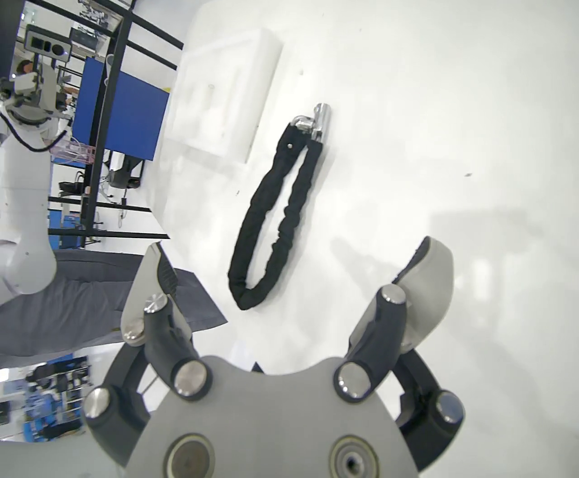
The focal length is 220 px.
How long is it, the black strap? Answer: Around 26 centimetres, longest side.
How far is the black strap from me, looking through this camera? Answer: About 28 centimetres.
